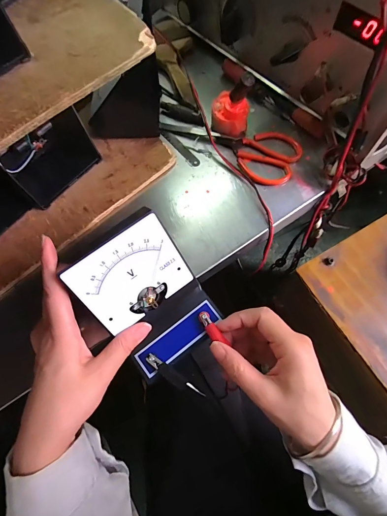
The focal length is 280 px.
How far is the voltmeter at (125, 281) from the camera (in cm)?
25.4
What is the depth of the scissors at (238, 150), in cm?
37.4
